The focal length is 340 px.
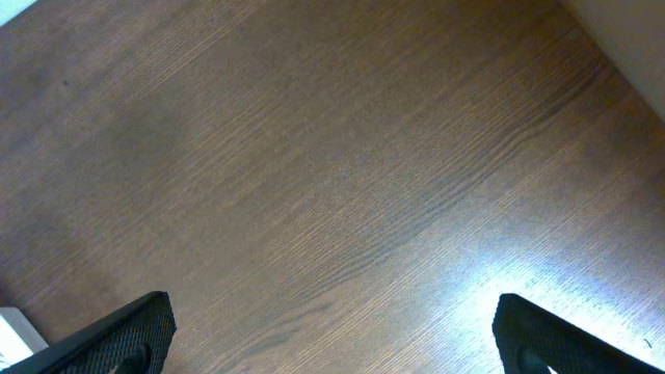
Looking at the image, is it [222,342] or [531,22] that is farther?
[531,22]

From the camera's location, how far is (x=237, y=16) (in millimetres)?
338

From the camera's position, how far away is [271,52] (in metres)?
0.336

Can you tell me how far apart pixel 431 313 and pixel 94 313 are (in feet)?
1.055

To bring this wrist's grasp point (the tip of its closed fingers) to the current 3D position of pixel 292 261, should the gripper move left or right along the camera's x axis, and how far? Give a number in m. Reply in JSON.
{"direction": "left", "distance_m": 0.035}

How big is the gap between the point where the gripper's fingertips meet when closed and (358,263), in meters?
0.233

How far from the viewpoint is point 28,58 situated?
33.5 cm

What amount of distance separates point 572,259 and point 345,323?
0.747 ft

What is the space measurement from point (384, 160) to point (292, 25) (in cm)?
16.5

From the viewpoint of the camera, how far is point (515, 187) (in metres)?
0.328

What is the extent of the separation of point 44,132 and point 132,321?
1.168 ft

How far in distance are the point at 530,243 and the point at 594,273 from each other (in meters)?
0.069

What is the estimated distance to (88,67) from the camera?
0.334 m

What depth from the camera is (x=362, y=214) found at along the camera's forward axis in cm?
32.6

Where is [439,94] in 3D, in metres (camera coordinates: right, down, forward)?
(0.109, -0.091, 0.334)

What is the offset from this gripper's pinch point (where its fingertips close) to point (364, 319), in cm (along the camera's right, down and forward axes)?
(3.3, 9.2, 22.4)

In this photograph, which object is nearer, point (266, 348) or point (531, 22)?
point (266, 348)

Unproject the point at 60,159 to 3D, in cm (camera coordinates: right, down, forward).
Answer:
(-26.4, -2.6, 32.8)

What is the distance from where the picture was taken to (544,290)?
0.321 meters

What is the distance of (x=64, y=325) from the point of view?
0.317 meters

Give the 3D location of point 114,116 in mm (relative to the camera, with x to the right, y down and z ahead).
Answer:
(-212, -68, 331)

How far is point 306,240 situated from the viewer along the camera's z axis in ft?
1.062

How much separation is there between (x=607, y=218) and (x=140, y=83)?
0.479 meters

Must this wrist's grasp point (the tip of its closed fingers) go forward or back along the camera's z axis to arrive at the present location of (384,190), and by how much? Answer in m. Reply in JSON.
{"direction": "forward", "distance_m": 0.233}
